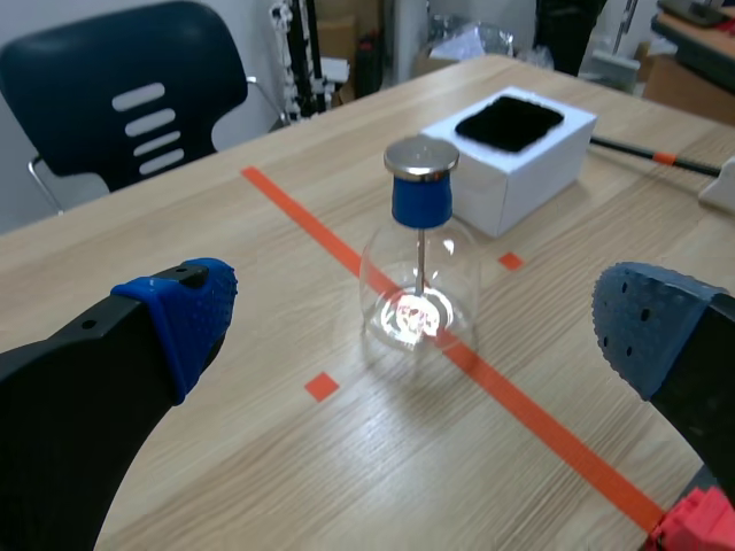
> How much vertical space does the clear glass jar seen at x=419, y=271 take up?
I'd say 15.5 centimeters.
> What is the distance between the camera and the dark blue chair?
91.2 centimeters.
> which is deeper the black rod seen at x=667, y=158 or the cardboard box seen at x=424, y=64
I think the cardboard box.
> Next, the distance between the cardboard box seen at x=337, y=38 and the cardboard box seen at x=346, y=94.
Straight line: 26.8 centimeters.
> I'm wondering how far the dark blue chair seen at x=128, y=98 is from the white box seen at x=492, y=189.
Looks like 83.4 centimeters.
